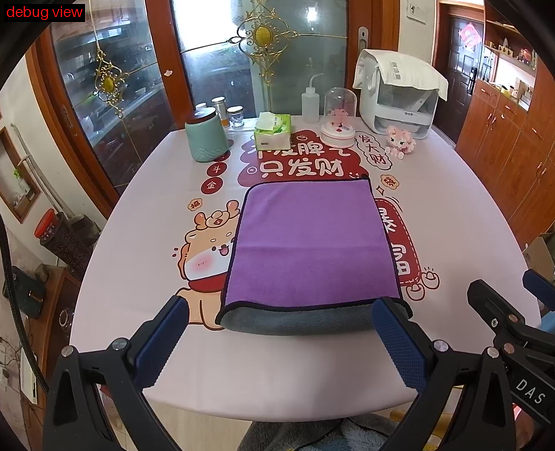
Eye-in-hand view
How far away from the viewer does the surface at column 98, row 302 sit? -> 323 mm
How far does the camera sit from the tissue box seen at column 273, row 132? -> 552 mm
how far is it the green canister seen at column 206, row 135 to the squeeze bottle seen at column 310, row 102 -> 369 mm
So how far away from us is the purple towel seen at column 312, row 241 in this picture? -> 387 mm
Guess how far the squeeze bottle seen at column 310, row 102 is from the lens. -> 654 mm
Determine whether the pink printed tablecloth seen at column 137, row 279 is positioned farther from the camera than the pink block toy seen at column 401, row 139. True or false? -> False
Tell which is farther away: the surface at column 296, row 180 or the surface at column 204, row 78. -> The surface at column 204, row 78
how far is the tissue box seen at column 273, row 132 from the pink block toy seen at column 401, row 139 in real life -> 364 mm
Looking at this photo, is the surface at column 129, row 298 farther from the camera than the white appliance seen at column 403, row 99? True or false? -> False
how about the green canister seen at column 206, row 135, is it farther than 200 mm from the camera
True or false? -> True
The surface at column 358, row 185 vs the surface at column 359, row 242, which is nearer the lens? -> The surface at column 359, row 242
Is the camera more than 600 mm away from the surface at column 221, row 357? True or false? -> False
